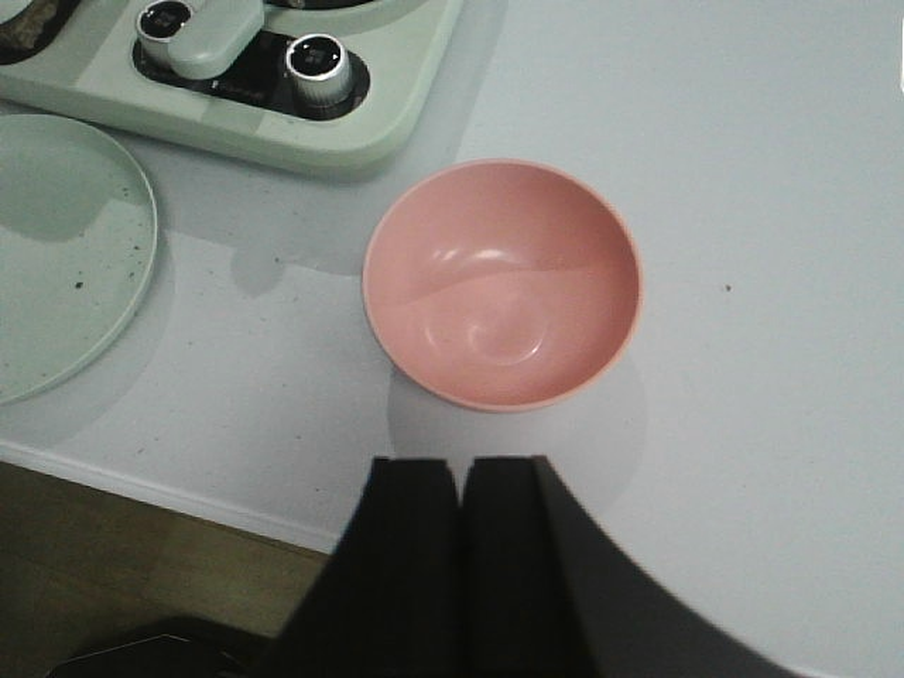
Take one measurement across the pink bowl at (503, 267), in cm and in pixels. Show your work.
Real size ≈ 13.4 cm
Opposite edges: (363, 285), (640, 285)
Size in pixels = 640 - 363 = 277 px
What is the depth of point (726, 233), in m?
0.410
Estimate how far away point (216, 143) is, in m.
0.384
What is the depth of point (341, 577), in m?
0.081
